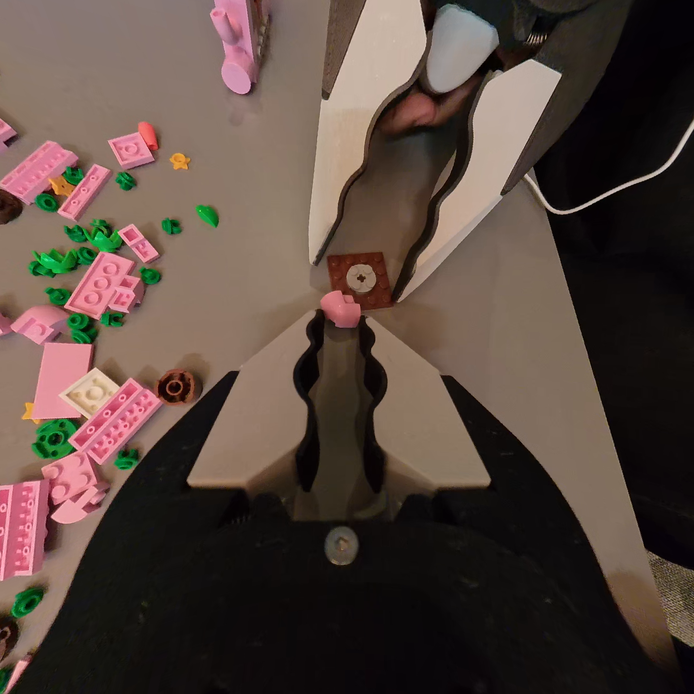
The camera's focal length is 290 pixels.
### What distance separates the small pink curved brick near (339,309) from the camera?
0.140 meters

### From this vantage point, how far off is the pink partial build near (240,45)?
0.161 meters

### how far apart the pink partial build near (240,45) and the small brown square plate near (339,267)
0.134 meters

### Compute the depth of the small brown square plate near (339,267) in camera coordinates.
0.161 meters

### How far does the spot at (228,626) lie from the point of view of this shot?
0.041 meters

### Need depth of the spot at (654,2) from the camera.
0.156 meters

